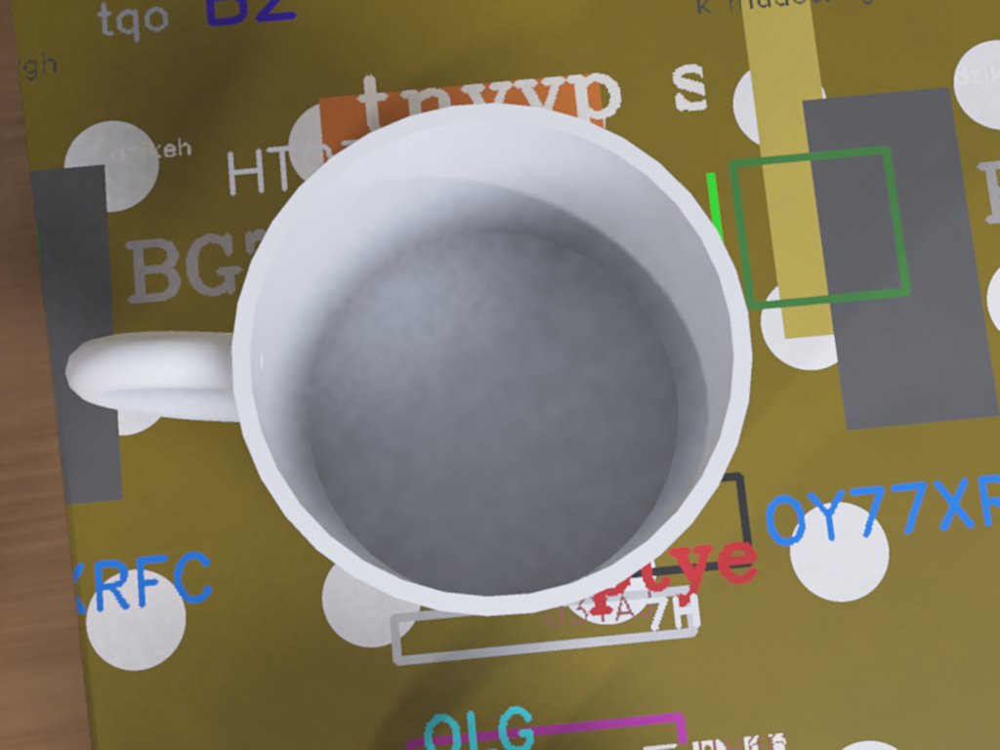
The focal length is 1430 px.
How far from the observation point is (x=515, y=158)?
26.4cm

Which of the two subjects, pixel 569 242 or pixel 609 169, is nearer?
pixel 609 169

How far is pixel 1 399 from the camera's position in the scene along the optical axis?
314 millimetres

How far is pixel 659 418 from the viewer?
311 millimetres

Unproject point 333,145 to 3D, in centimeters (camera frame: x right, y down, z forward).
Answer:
(-3.8, -5.2, 32.5)

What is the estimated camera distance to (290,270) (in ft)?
0.840

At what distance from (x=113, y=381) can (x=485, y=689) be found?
0.107 m

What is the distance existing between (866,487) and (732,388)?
0.089 meters

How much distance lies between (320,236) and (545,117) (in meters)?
0.048

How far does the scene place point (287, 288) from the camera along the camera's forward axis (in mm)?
260

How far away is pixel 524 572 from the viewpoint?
30.5 centimetres

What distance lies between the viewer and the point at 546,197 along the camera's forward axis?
285mm

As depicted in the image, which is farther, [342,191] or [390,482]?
[390,482]

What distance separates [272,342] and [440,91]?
0.094 metres

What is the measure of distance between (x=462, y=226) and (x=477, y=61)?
0.044 meters

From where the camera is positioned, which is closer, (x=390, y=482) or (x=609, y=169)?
(x=609, y=169)

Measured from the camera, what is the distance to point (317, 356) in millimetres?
312

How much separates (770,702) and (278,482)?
128mm

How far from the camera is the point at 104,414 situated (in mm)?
315

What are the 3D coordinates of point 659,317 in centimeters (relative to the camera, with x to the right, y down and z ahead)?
(3.4, -1.2, 30.5)

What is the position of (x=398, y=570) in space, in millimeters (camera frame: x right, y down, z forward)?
(-22, 42, 305)
